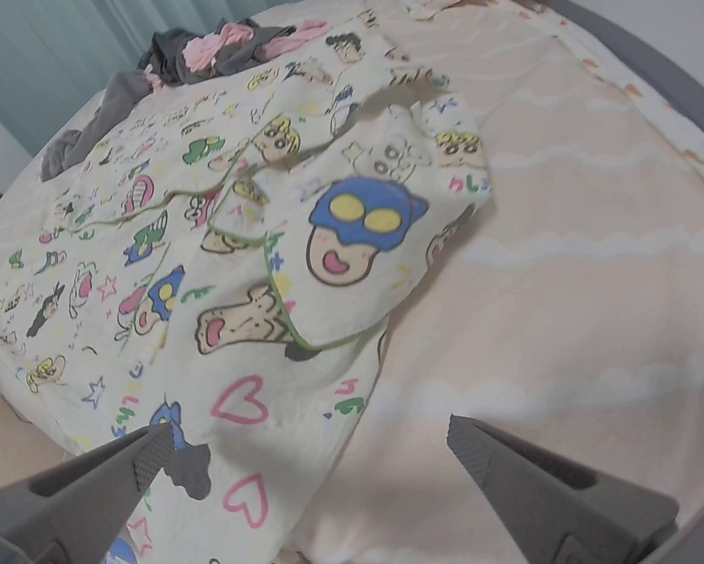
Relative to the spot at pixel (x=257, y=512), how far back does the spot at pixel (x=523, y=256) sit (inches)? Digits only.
1.6

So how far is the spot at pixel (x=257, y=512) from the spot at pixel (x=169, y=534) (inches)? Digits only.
2.0

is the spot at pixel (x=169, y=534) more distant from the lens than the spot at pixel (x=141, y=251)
no

